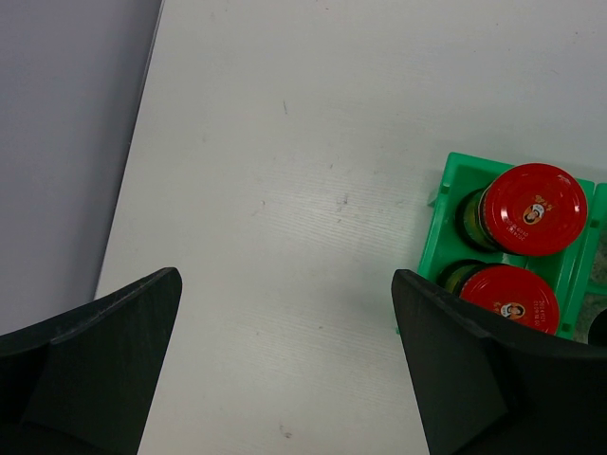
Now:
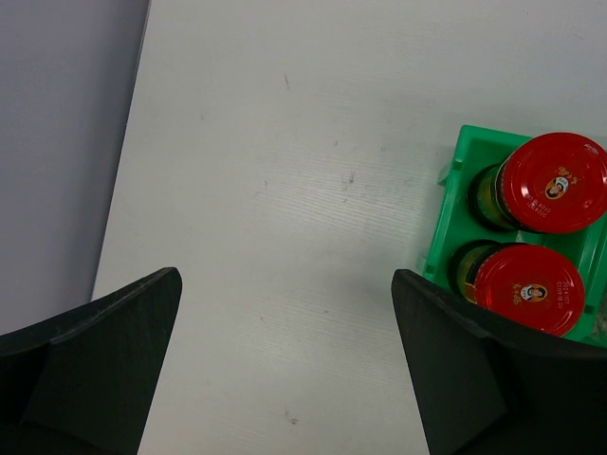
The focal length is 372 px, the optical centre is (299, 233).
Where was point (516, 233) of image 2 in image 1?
[501, 254]
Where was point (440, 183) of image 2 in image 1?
[429, 205]
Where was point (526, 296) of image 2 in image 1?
[506, 313]
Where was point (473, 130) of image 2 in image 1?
[460, 157]
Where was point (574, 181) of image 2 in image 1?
[549, 208]
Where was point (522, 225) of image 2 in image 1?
[502, 247]
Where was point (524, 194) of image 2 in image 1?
[504, 219]
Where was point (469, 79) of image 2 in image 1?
[456, 108]
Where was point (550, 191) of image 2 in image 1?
[527, 217]
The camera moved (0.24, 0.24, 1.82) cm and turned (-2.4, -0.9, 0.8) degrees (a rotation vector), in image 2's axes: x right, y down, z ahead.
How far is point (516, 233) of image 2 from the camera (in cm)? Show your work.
Same point in image 1: (501, 254)
Lens distortion: small
Without the rotation = (501, 254) rotated by (2.4, 0.9, -0.8) degrees = (509, 236)
Disparity in x = 509 − 516 = -7 px, too small to triangulate
Depth by eye ≈ 35.0 cm
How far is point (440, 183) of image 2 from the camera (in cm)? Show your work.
Same point in image 1: (429, 205)
Lens distortion: small
Without the rotation = (429, 205) rotated by (2.4, 0.9, -0.8) degrees = (436, 187)
Disparity in x = 436 − 440 = -4 px, too small to triangulate
Depth by eye ≈ 37.9 cm
